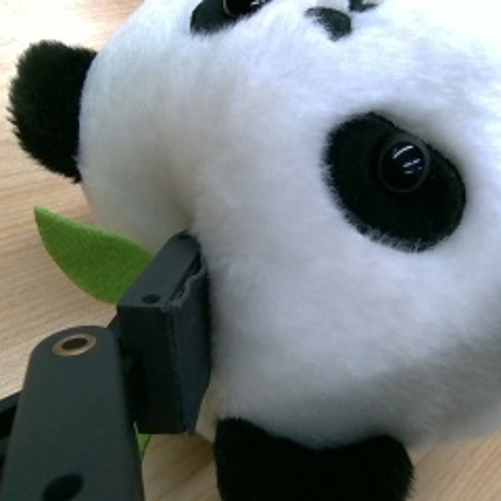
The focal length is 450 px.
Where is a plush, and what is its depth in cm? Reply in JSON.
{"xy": [374, 142], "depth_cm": 8.4}
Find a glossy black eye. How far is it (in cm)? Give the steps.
Position in the image: (403, 159)
Endpoints: (403, 134), (403, 193)
Size in the image = 193 − 134 = 59 px
Physical size ≈ 1.1 cm
Distance from the camera = focal length × physical size ÷ size in the image = 450 × 1.1 ÷ 59 = 8.4 cm
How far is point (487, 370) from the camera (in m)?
0.08
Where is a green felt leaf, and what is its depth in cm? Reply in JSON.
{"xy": [103, 259], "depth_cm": 11.7}
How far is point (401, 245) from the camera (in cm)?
8.5
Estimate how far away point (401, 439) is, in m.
0.08
